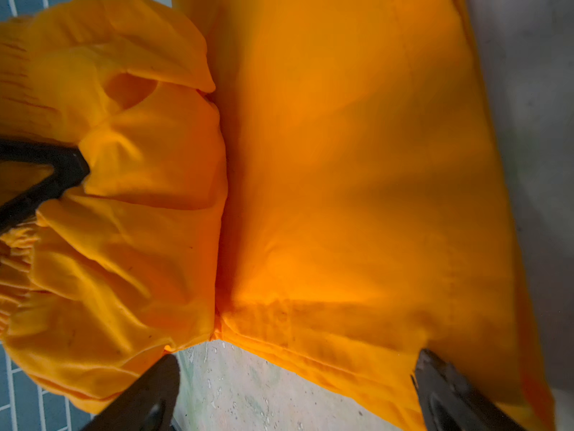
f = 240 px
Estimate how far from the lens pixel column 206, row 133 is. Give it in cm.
It's 17.2 cm away.
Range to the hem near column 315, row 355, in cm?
Roughly 13.6 cm.
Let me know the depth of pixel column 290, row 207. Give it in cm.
Estimated at 15.0 cm.
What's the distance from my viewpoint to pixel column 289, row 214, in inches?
5.9 in.
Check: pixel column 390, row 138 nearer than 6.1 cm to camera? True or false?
False.
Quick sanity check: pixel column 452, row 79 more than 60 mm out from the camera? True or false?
True.
